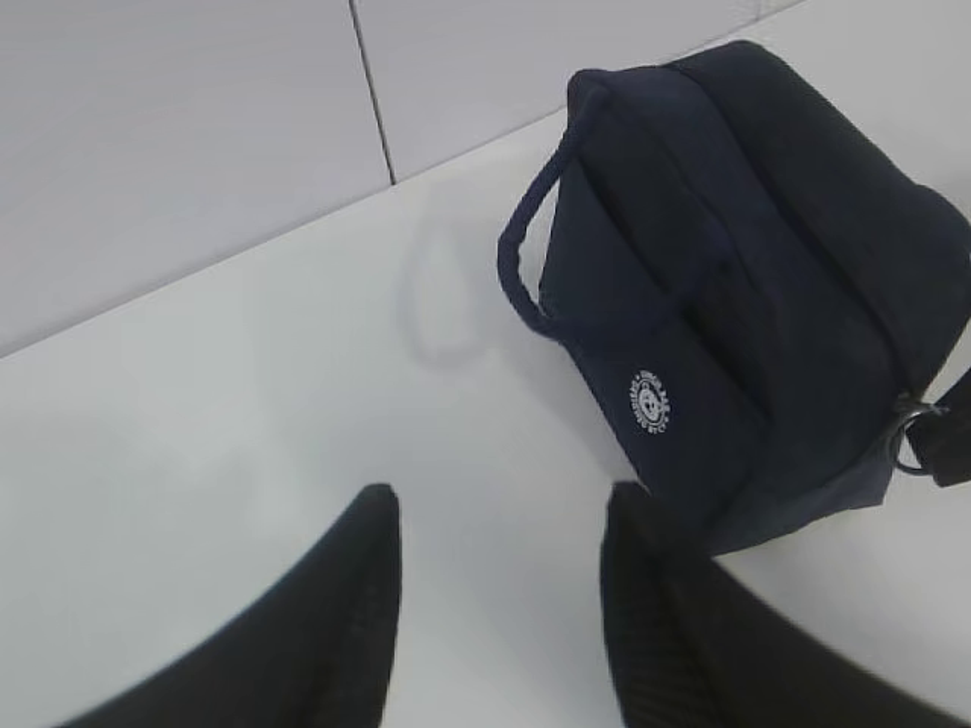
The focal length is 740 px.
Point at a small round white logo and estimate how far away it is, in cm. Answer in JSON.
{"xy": [648, 398], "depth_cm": 38.2}
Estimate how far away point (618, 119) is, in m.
0.33
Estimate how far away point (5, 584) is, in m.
0.43
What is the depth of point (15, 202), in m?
0.45
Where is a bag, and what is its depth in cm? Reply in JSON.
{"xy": [756, 288], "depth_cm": 28.8}
